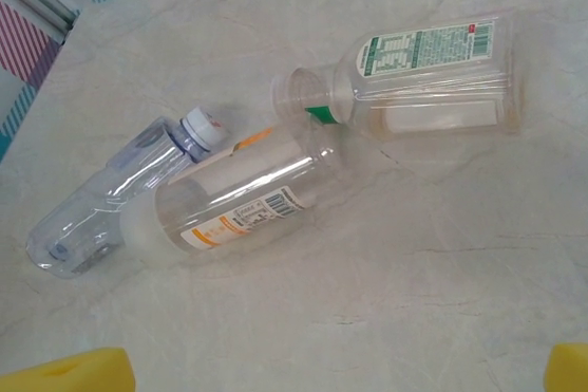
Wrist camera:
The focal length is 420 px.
the green label at x=429, y=50 left or right of hand: Right.
range to the white cap at x=203, y=128 from gripper tips: 27 centimeters.
the orange label at x=236, y=223 ahead of fingertips along the gripper's axis: 17 centimeters.
the orange label at x=236, y=223 horizontal side vs hand: Left.
